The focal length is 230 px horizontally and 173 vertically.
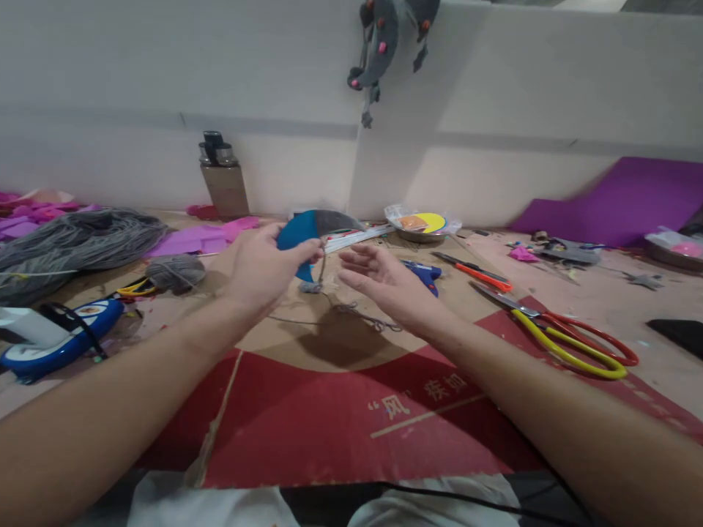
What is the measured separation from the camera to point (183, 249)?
1.387ft

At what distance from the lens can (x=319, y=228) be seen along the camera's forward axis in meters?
0.251

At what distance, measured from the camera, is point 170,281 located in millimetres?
302

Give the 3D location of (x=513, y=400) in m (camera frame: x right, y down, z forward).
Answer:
(0.127, 0.143, 0.198)

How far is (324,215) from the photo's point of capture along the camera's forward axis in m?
0.243

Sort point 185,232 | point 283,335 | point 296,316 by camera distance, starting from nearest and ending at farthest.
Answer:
point 283,335
point 296,316
point 185,232

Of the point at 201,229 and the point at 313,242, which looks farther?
the point at 201,229

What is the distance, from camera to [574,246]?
0.639 meters

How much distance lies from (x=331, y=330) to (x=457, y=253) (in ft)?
1.271

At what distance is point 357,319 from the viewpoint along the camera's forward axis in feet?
1.035

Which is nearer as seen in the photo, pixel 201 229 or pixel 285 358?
pixel 285 358

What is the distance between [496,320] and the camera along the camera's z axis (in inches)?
14.26

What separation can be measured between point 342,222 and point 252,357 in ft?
0.720

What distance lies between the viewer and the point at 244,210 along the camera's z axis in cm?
59.2

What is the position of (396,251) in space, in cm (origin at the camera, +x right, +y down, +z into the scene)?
(9.7, -3.4, 51.7)

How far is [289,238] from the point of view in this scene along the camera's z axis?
247 mm

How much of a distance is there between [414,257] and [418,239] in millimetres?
86

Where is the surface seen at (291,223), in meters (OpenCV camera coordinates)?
(-0.063, -0.056, 0.238)

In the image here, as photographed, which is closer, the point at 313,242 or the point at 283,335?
the point at 313,242

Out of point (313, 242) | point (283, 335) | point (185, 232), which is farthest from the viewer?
point (185, 232)

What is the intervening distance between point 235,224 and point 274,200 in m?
0.169

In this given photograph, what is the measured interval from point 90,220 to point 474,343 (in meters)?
0.718

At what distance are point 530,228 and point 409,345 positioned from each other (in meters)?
0.657
